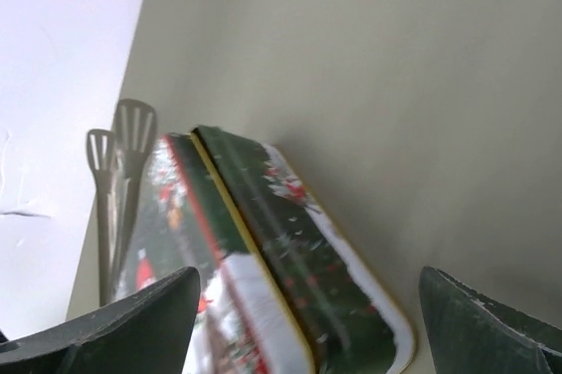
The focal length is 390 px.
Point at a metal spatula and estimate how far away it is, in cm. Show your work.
Pixel: (100, 139)
Edges: (99, 130), (113, 296)
Apparent span = sqrt((113 - 99)**2 + (296 - 130)**2) = 167 px
Real span ~ 20.9 cm
Depth = focal length * real span / apparent span = 390 * 20.9 / 167 = 48.8 cm
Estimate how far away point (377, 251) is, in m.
0.189
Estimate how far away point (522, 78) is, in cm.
14.6
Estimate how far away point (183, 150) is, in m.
0.207
